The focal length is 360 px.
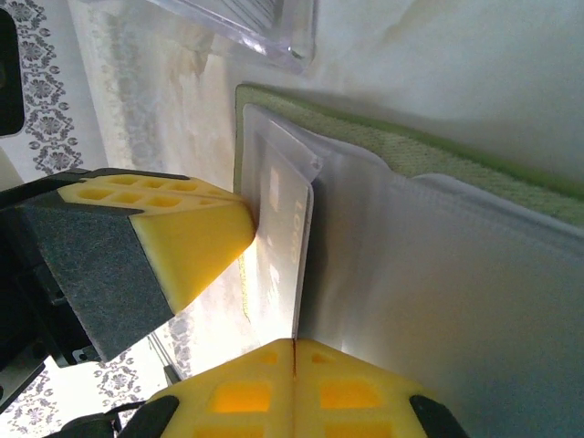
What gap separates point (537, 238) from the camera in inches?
2.18

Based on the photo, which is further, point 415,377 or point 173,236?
point 173,236

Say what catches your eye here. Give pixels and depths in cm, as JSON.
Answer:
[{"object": "sleeve", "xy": [438, 274], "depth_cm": 7.1}]

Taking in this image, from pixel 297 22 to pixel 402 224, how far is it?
58 mm

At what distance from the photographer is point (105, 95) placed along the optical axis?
1.415ft

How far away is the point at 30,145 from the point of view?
585mm

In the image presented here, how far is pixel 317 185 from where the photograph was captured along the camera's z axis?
0.294 ft

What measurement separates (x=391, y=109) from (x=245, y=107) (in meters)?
0.062

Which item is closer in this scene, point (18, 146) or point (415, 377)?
point (415, 377)

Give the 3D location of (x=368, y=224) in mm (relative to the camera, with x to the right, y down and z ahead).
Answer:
(17, 0, 80)

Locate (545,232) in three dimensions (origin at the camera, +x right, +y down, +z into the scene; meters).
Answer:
(0.038, 0.001, 0.054)

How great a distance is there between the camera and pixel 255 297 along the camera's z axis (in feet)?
0.496

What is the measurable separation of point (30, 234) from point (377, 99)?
0.103m

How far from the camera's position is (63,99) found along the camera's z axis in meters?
0.604

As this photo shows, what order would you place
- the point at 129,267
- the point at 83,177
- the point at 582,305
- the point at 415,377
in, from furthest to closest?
the point at 83,177, the point at 129,267, the point at 415,377, the point at 582,305

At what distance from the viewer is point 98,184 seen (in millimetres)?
129

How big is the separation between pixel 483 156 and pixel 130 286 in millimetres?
100

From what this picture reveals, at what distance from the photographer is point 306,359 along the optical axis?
7.8 cm
